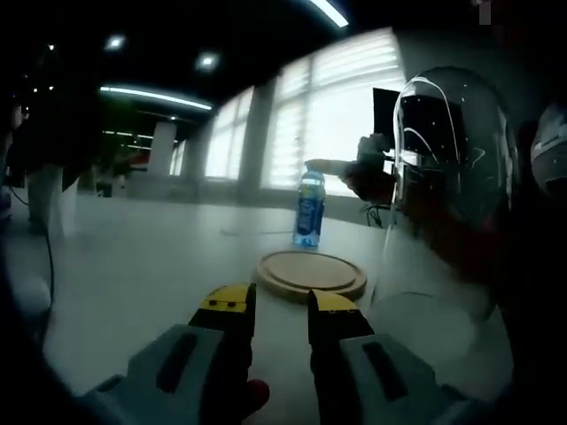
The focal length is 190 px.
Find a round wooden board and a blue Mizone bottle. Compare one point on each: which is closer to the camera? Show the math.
Round wooden board: at (290, 274), depth ≈ 25.2 cm
Blue Mizone bottle: at (312, 186), depth ≈ 44.2 cm
Comparison: 25.2 < 44.2
Answer: round wooden board
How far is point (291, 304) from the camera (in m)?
0.20
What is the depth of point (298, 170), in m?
1.97
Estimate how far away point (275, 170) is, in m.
2.22
